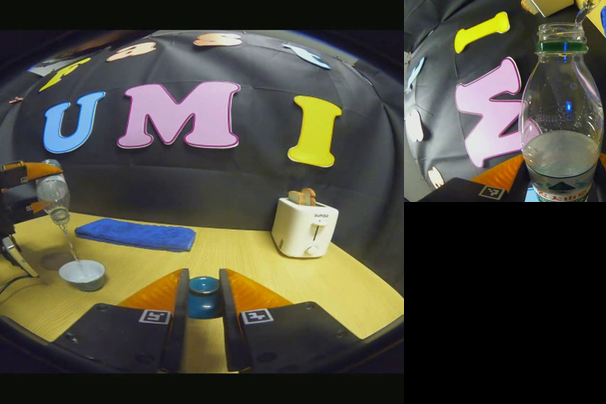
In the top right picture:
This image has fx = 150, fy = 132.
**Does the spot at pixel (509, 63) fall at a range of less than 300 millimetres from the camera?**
No

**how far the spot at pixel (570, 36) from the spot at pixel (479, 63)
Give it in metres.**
My estimate is 0.514 metres.

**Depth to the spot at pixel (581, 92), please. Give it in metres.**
The spot at pixel (581, 92) sits about 0.080 metres away.

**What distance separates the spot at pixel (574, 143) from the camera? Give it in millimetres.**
Estimated at 85 millimetres.

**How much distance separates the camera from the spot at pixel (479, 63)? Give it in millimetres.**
That's 558 millimetres.

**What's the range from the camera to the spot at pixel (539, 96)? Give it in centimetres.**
Roughly 9.0 centimetres from the viewpoint.

